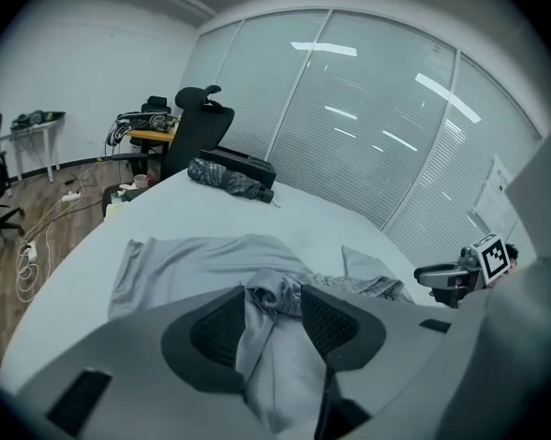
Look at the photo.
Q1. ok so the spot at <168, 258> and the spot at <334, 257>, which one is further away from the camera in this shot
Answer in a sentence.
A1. The spot at <334, 257> is the more distant one.

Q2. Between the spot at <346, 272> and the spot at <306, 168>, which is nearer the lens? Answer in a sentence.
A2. The spot at <346, 272> is closest.

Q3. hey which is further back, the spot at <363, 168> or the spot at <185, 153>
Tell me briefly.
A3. Probably the spot at <363, 168>.

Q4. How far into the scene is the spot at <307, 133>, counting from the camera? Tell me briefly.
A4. Roughly 38 in.

